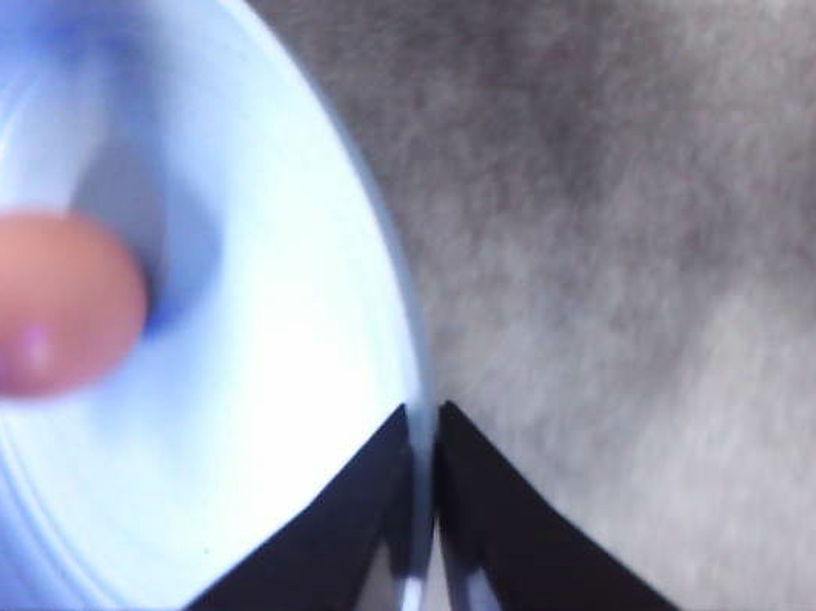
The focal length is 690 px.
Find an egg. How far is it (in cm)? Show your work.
Position in the image: (33, 297)
Edges: (33, 213), (33, 396)
Span in the image = 396 - 213 = 183 px
Real span: about 4.2 cm
Depth = focal length * real span / span in the image = 690 * 4.2 / 183 = 15.8 cm
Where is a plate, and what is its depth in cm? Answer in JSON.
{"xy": [105, 82], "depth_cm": 16.3}
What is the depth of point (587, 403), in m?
0.17
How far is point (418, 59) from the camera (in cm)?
18.5
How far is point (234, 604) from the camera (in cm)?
6.6
